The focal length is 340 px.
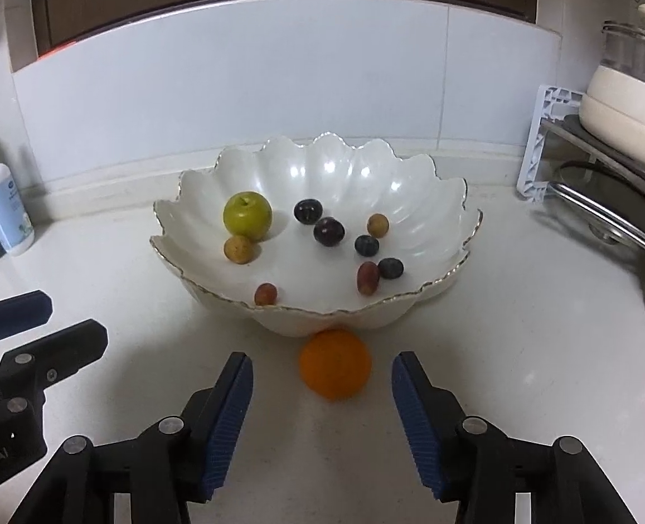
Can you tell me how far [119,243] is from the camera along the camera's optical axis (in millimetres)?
364

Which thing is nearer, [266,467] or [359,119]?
[266,467]

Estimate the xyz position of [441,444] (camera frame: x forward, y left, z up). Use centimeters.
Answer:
(7.0, -2.9, -4.3)

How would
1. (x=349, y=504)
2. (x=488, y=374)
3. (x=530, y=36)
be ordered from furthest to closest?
(x=530, y=36) → (x=488, y=374) → (x=349, y=504)

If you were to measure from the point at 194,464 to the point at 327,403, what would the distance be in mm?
158

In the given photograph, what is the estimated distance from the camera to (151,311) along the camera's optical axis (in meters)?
0.278

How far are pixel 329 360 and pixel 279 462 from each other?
0.234 feet

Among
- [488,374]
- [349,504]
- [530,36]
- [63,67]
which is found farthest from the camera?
[530,36]

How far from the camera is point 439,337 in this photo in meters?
0.252

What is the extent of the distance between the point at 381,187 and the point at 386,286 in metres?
0.140

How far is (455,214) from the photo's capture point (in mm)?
289

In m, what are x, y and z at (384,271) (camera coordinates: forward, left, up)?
(0.288, -0.052, -0.008)

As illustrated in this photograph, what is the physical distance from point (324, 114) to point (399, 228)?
0.579 ft

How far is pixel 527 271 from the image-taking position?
1.018 ft

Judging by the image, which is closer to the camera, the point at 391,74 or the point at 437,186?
the point at 437,186

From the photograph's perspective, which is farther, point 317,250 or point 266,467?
point 317,250

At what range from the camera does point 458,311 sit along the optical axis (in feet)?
0.895

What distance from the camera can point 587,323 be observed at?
0.250 metres

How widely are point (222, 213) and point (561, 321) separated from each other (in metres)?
0.354

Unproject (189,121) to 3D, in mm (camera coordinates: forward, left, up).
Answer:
(383, 167, 176)

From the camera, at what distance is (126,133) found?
0.378 metres

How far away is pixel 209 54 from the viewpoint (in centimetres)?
33.3

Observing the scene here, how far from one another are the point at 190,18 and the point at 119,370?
37.3 centimetres
